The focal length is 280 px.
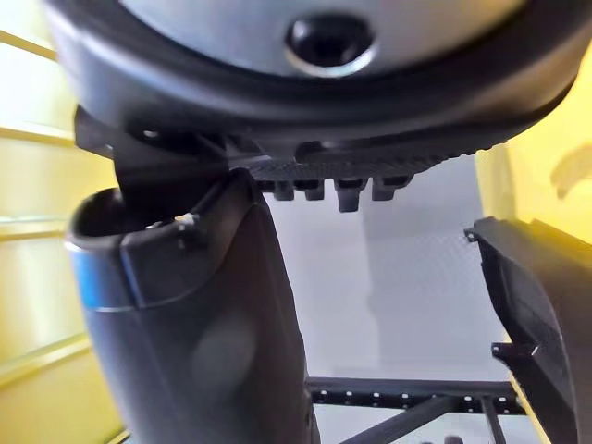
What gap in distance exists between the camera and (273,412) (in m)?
0.073

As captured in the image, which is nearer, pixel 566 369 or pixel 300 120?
pixel 300 120

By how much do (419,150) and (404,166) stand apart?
14 millimetres

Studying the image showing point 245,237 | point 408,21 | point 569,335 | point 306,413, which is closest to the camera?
point 408,21

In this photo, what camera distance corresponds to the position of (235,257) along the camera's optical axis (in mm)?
60

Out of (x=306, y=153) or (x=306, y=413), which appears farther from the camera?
(x=306, y=413)

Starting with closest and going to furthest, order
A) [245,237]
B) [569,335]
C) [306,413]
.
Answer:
[245,237], [306,413], [569,335]

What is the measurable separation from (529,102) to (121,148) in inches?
3.04

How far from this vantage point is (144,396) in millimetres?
57

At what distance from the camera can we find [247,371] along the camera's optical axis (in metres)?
0.064

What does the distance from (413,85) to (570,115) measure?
21.5cm

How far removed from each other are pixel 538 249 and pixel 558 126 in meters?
0.091

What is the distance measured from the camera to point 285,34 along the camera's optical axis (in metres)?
0.042

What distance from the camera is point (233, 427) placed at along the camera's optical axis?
0.066 meters

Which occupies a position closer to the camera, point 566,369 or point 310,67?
point 310,67

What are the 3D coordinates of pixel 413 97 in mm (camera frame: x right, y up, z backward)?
(19, 21, -46)

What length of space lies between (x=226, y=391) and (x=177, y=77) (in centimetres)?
6.4

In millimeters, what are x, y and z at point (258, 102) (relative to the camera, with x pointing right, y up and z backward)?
(-7, 21, -47)

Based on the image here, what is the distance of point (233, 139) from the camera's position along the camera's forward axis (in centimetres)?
6.1

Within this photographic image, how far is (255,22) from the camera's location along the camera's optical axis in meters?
0.042

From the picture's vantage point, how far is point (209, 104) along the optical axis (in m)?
0.049

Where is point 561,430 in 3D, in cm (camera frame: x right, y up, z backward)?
(17.4, -13.6, -17.9)
